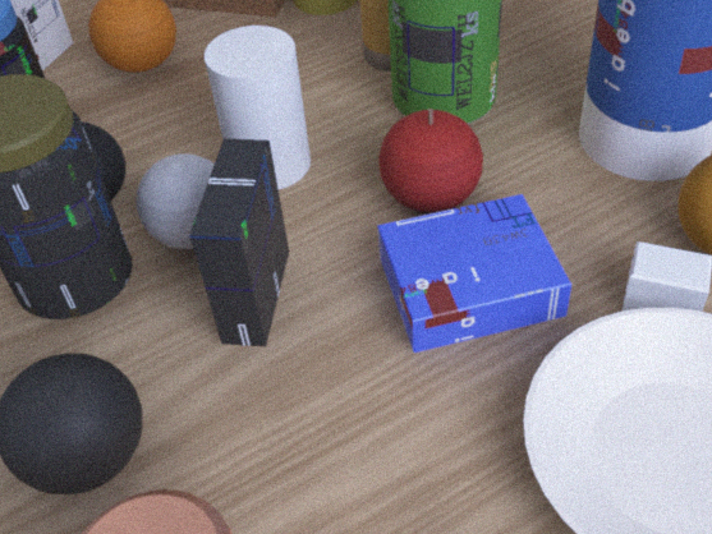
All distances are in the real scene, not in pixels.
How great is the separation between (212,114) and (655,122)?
30.4cm

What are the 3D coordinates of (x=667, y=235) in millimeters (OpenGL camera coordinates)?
(189, 19, -535)

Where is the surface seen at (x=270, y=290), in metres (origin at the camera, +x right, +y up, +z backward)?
(-0.048, -0.013, -0.502)

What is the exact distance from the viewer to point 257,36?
54.8cm

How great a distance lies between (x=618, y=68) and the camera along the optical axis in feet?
1.72

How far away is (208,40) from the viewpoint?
707 millimetres

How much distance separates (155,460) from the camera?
456 millimetres

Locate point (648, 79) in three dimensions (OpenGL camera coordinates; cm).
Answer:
(17.1, 10.9, -51.5)

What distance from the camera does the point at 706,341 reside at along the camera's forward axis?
459 millimetres

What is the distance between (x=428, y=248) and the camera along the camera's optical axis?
0.50m

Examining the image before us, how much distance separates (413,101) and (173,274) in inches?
7.82

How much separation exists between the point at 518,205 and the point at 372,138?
0.445 feet

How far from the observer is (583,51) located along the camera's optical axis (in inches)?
26.25

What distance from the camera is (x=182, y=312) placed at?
52.1cm

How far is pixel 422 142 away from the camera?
0.52 meters
